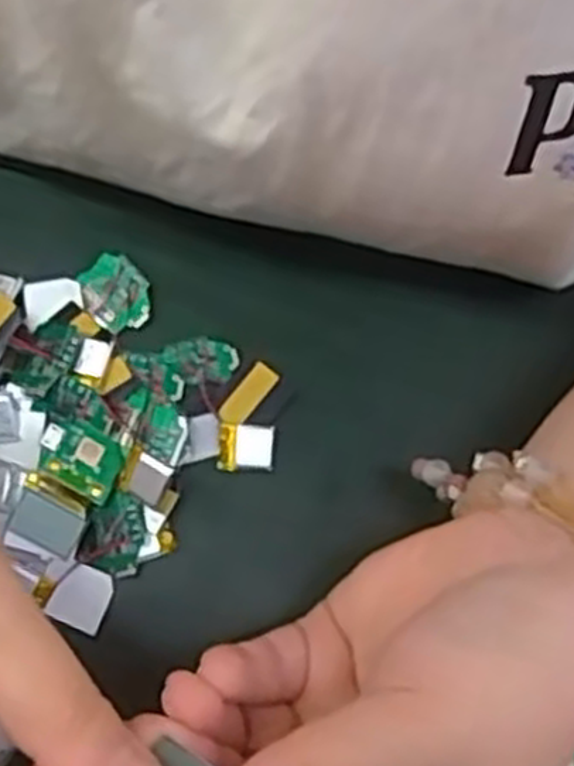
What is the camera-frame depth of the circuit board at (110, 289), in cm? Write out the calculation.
Opposite edges: (114, 253), (114, 335)
Actual span parallel to the image plane ~ 2.6 cm
Span in the image = 335 - 253 = 82 px
Focal length ~ 1050 px
Depth = focal length * actual span / span in the image = 1050 * 2.6 / 82 = 33.3 cm
